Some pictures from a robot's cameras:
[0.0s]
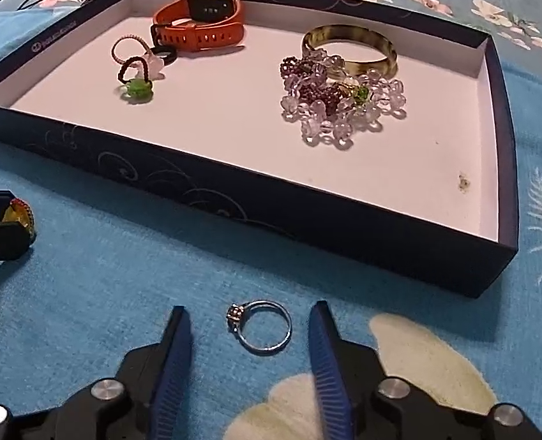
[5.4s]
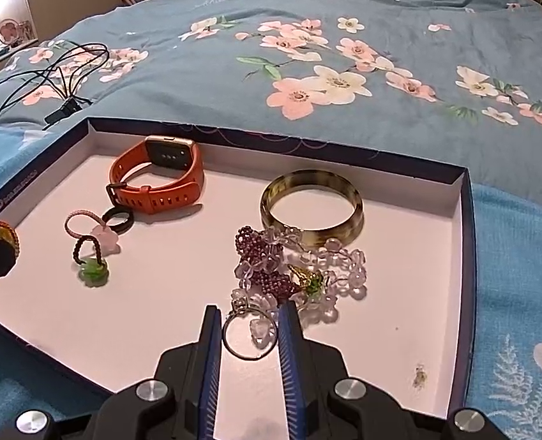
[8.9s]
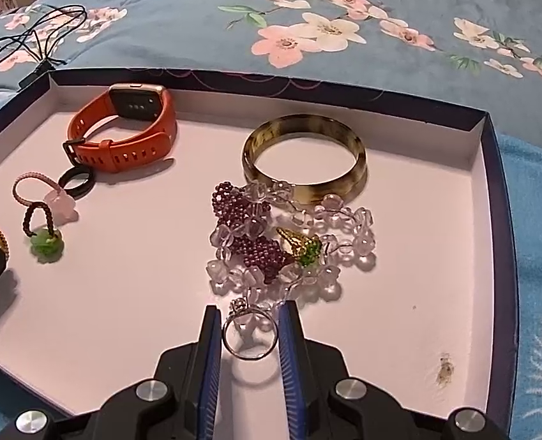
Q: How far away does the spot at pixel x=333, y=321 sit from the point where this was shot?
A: 0.140 metres
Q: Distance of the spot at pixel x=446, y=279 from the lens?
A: 0.148 metres
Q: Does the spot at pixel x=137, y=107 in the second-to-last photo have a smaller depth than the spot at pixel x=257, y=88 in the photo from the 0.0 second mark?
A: nope
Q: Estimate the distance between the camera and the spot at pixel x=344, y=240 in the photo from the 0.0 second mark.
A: 0.135 metres
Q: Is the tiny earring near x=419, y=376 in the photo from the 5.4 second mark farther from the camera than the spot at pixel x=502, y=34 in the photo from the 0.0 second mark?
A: nope
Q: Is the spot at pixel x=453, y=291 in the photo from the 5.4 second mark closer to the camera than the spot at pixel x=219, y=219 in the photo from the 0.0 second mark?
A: nope
